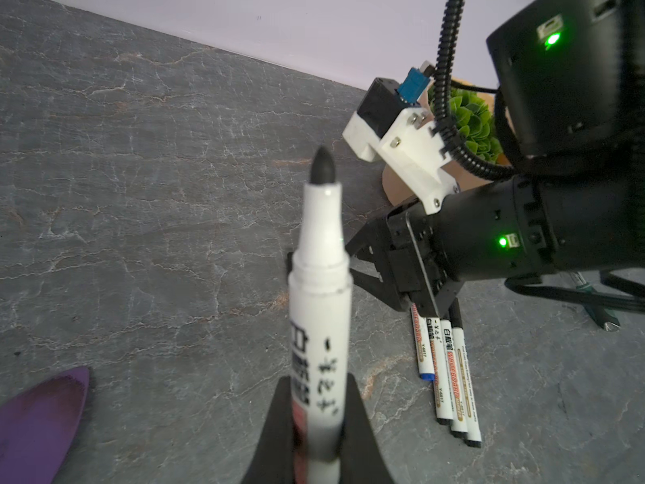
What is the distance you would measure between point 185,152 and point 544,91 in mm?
320

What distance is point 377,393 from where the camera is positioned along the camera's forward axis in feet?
0.87

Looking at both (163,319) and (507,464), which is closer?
(163,319)

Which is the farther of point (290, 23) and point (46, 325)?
point (290, 23)

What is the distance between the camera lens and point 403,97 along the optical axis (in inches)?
6.93

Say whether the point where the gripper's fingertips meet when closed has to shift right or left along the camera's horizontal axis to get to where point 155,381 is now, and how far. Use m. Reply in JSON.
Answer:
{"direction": "left", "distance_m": 0.127}

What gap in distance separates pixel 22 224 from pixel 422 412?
398 mm

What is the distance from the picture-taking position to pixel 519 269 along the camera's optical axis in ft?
0.50

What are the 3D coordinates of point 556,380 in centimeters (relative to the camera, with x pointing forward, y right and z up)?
(34.3, 28.0, -15.5)

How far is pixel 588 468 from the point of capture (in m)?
0.31

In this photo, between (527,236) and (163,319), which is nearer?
(527,236)

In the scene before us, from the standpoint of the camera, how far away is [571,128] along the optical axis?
11.5 centimetres

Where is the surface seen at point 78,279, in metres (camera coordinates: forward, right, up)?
(0.222, -0.207, -0.030)

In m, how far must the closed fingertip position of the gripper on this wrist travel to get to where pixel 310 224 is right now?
0.07

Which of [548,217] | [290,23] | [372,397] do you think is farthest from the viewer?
[290,23]

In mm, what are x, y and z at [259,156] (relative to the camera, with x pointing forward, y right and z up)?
(342, -81, 102)

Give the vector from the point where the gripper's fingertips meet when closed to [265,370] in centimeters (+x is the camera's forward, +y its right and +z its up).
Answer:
(14.6, -4.6, -5.6)

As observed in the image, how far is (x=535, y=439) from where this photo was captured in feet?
0.98

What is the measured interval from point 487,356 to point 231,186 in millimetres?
347

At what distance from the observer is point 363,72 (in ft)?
1.57

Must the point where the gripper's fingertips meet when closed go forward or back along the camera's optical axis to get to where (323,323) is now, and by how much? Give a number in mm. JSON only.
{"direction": "back", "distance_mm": 39}

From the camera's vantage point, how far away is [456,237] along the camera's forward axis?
0.17 meters

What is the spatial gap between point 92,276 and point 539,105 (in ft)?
1.05

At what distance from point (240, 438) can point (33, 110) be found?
0.37m

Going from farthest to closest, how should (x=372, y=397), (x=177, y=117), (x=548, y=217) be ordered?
(x=177, y=117), (x=372, y=397), (x=548, y=217)

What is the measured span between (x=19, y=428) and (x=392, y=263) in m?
0.26

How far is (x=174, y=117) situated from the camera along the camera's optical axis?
1.066ft
